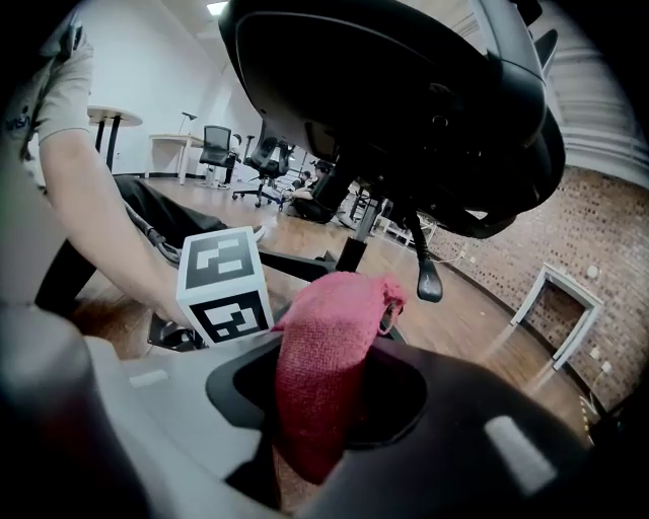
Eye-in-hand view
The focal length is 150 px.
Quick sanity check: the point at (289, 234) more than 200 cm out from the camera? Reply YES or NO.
NO
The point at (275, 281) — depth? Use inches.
21.3 in
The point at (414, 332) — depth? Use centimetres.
51.3 cm
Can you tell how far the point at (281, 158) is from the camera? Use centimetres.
156.2 cm
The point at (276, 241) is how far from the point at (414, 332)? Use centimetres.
84.3 cm
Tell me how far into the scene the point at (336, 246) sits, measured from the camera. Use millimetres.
1203 mm
